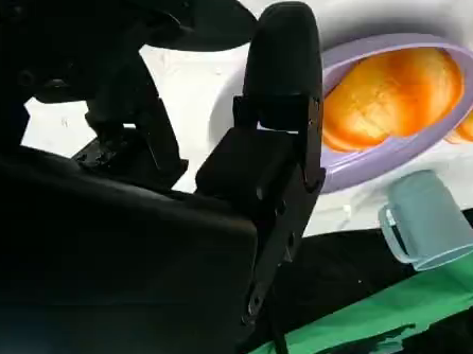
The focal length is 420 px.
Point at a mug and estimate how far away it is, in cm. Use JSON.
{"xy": [438, 235], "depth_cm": 43.9}
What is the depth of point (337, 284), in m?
0.923
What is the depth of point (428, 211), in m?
0.458
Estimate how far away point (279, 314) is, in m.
0.855
